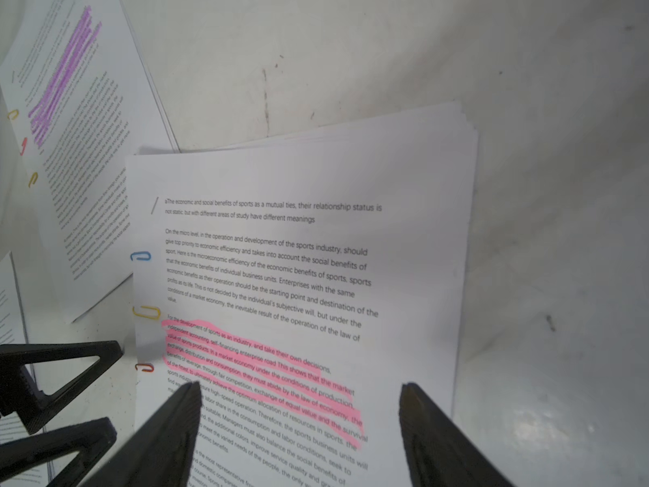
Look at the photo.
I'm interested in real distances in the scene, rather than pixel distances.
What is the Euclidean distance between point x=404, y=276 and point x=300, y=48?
11.7cm
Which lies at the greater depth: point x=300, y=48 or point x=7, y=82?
Point x=7, y=82
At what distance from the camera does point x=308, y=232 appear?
14.1cm
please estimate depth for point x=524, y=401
10.8cm
